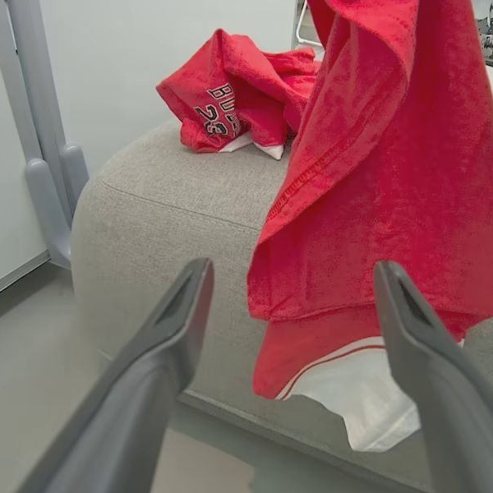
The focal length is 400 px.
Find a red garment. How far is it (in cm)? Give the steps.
Pixel: (235, 94)
Edges: (222, 149), (246, 36)
Size in the image = sqrt((246 - 222)^2 + (149 - 36)^2) = 116 px
True size: about 10.7 cm
Depth = focal length * true size / size in the image = 400 * 10.7 / 116 = 36.9 cm
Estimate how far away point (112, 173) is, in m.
0.404
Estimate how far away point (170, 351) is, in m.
0.076
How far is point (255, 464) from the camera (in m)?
0.505
